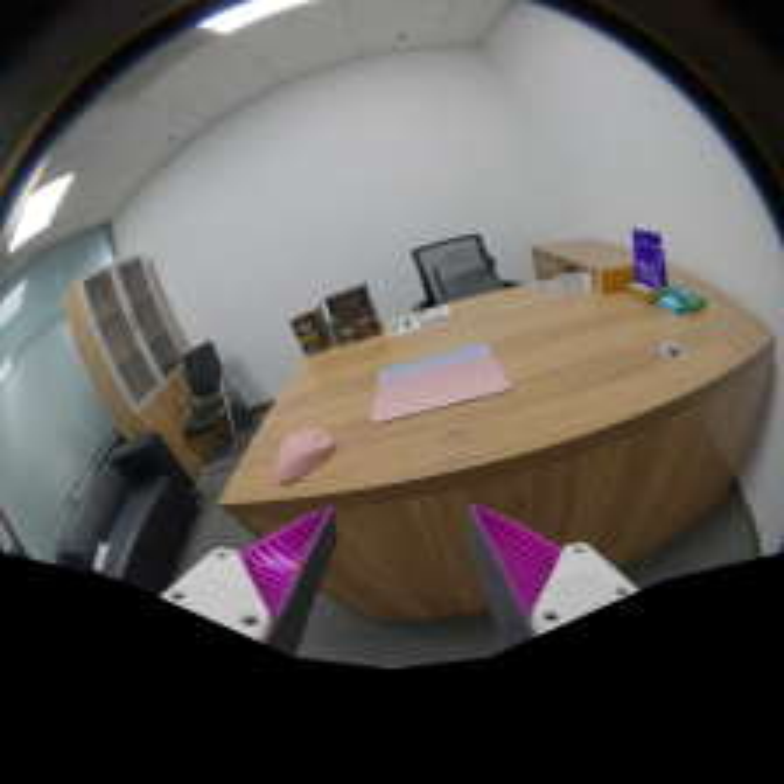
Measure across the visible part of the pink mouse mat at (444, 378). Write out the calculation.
True span ≈ 25.7 cm
Endpoints: (377, 396), (499, 365)
Span in the image = √((499 − 377)² + (396 − 365)²) = 126 px
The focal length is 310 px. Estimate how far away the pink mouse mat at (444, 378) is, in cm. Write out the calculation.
Depth = focal length × true span ÷ span in the image = 310 × 25.7 ÷ 126 = 63.2 cm
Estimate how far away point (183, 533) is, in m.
1.41
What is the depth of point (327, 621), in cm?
89.5
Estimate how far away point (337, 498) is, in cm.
44.5
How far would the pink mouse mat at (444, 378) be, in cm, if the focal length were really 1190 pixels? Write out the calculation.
Depth = focal length × true span ÷ span in the image = 1190 × 25.7 ÷ 126 = 242.7 cm
